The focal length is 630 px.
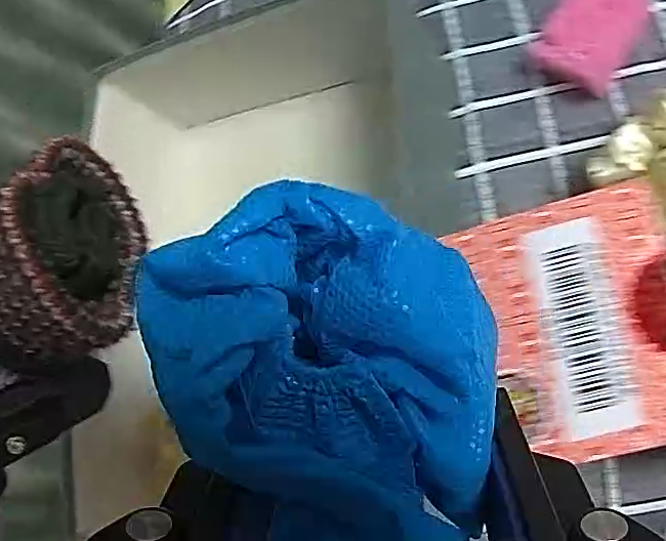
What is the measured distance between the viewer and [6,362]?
141 millimetres

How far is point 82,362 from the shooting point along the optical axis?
16.6cm

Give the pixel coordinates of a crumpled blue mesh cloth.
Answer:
[331, 364]

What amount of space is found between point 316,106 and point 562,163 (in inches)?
6.41

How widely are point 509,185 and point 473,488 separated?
0.267 metres

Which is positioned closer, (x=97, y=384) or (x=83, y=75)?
(x=97, y=384)

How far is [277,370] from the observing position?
0.087 metres

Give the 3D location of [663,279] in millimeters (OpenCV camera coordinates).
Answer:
(92, 3, 159)

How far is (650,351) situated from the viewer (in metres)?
0.156

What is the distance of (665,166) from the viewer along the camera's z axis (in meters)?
0.247

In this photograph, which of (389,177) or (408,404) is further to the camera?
(389,177)

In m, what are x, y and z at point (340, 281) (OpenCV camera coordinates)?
(0.001, 0.002, 0.090)

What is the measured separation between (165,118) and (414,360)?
381mm

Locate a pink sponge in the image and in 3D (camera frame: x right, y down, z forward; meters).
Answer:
(587, 36), at (0.138, -0.127, 0.307)

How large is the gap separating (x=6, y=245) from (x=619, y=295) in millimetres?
157

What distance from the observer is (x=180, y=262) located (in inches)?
3.53

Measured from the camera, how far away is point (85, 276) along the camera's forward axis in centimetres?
13.5

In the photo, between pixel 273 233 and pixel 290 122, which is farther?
pixel 290 122

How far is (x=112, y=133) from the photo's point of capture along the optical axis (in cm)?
37.4
